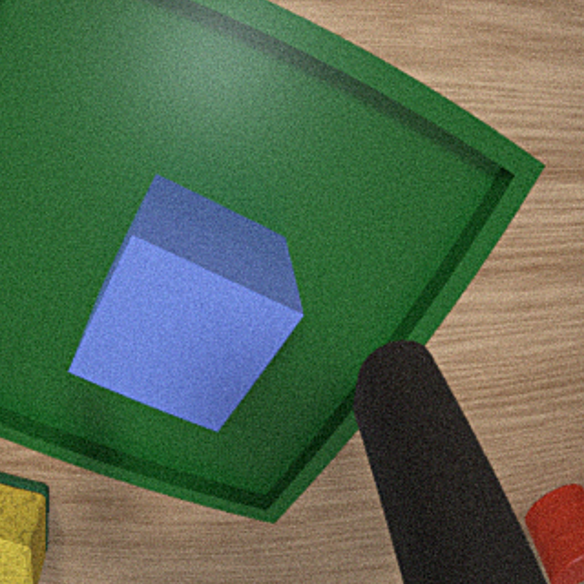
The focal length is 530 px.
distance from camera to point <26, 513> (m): 0.193
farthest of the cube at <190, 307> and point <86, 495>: point <86, 495>
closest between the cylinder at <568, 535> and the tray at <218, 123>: tray
